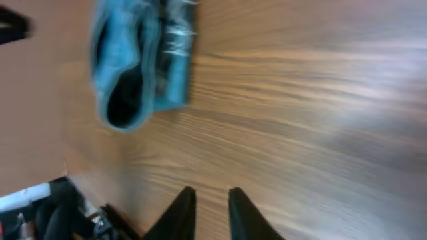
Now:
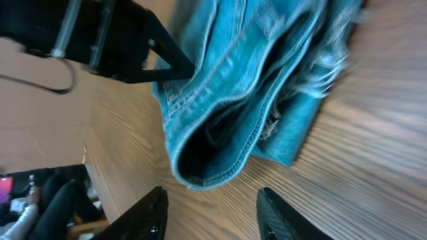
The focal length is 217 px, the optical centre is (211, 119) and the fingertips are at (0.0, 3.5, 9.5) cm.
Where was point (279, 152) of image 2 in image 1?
[176, 97]
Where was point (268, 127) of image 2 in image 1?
[164, 83]
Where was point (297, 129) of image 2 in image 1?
[178, 79]
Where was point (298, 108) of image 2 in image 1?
[174, 65]
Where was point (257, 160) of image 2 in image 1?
[170, 111]
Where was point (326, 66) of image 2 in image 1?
[182, 34]
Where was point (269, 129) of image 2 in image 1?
[165, 83]
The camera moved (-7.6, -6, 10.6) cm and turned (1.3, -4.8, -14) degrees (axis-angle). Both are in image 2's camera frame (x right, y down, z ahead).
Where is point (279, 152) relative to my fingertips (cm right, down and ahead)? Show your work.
In image 1: (176, 97)
Lens distortion: small
Without the rotation = (176, 97) rotated by (-1.3, 4.8, 14) degrees = (200, 97)
Disparity in x = 200 - 279 = -79 px
Pixels from centre = 200 - 211 = -11 px
Depth = (focal length * move right - pixels from centre * move ahead) / disparity = (217 * (-7.6) - (-11) * 10.6) / (-79) = (-1649.2 - (-116.6)) / (-79) = -1532.6 / (-79) = 19.4 cm
Right of the camera = (x - centre x) * depth / focal length = (279 - 211) * 19.4 / 217 = 6.1 cm
Down from the camera = (y - centre y) * depth / focal length = (152 - 119) * 19.4 / 217 = 3.0 cm
From the fingertips = (right, down, depth) - fingertips = (6.1, 3.0, 19.4) - (0.0, 3.5, 9.5) = (6.1, -0.5, 9.9) cm
Between the fingers? no
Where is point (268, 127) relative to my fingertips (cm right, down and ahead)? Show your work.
In image 1: (164, 83)
Lens distortion: small
Without the rotation = (164, 83) rotated by (-1.3, 4.8, 14) degrees = (192, 80)
Disparity in x = 192 - 268 = -76 px
Pixels from centre = 192 - 211 = -19 px
Depth = (focal length * move right - pixels from centre * move ahead) / disparity = (217 * (-7.6) - (-19) * 10.6) / (-76) = (-1649.2 - (-201.4)) / (-76) = -1447.8 / (-76) = 19.1 cm
Right of the camera = (x - centre x) * depth / focal length = (268 - 211) * 19.1 / 217 = 5.0 cm
Down from the camera = (y - centre y) * depth / focal length = (127 - 119) * 19.1 / 217 = 0.7 cm
From the fingertips = (right, down, depth) - fingertips = (5.0, 0.7, 19.1) - (0.0, 3.5, 9.5) = (5.0, -2.8, 9.6) cm
Between the fingers? no
